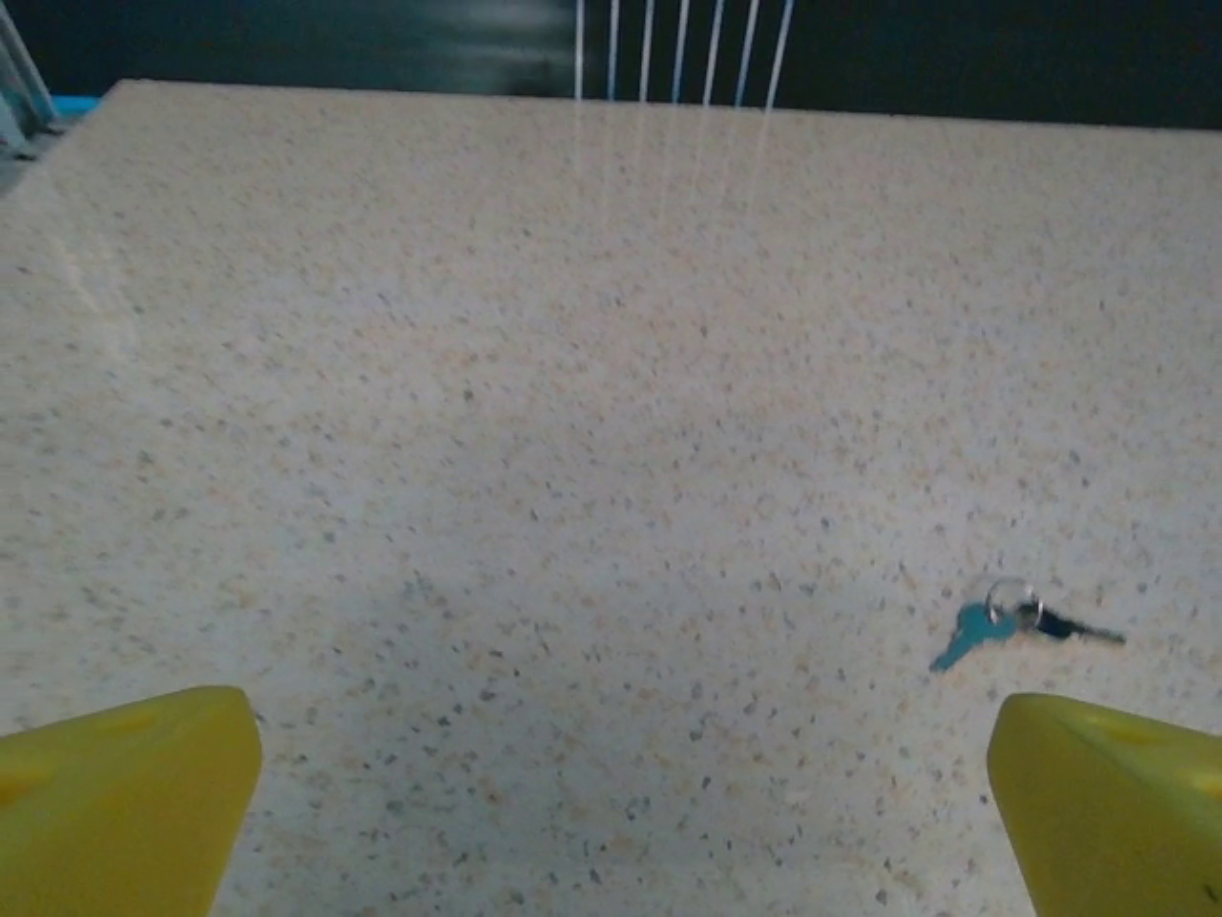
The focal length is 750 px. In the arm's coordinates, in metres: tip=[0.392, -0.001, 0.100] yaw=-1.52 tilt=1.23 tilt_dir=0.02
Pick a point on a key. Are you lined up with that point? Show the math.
Key: at (978, 625)
Where the gripper would land if lowered straight down: (592, 907)
Gap right in the image ≈ 0.108 m
Gap up in the image ≈ 0.072 m
Image right, in the arm's axes = (cos(yaw), sin(yaw)) = (cos(-1.52), sin(-1.52)) = (0.051, -0.999)
Image up, in the arm's axes = (-sin(yaw), cos(yaw)) = (0.999, 0.051)
Move = gap right × image right + gap up × image up = 0.108 × (0.051, -0.999) + 0.072 × (0.999, 0.051) = (0.077, -0.104) m
Target = tip + move = (0.392, -0.001) + (0.077, -0.104) = (0.469, -0.105) m
Length of the move = √(0.077² + (-0.104)²) = 0.129 m
Lined up (within 0.02 m)? 0.129 ≥ 0.02, so no
